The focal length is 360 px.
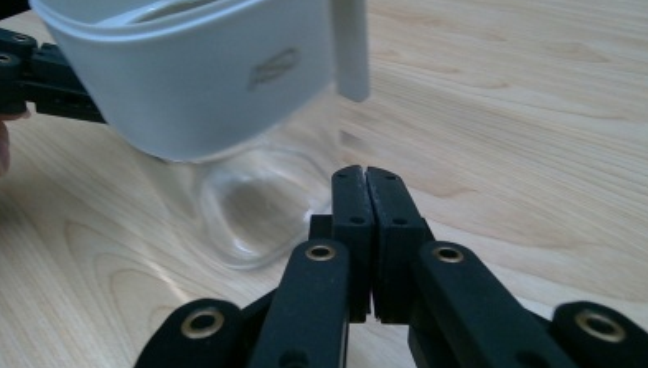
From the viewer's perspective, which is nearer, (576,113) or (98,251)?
(98,251)

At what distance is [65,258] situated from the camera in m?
0.171

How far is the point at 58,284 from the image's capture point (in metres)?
0.162

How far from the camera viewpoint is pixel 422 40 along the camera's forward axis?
0.278 metres

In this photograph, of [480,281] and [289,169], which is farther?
[289,169]

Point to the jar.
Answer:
(200, 78)

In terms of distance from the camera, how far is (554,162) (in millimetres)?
184

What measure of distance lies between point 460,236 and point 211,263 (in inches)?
4.43

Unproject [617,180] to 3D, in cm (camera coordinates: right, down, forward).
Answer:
(14.5, -0.2, 17.2)

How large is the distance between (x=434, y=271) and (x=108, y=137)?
0.230 meters

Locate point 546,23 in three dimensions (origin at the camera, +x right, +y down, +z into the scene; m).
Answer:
(0.178, -0.128, 0.280)

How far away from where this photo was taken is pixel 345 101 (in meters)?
0.232

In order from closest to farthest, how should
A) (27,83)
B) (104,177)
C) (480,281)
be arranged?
(480,281) → (27,83) → (104,177)

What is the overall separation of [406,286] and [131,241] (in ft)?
0.480

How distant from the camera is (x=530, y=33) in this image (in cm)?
27.2

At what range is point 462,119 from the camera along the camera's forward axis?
21.2 cm

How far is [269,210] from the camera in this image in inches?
7.05

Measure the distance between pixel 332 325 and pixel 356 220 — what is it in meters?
0.032
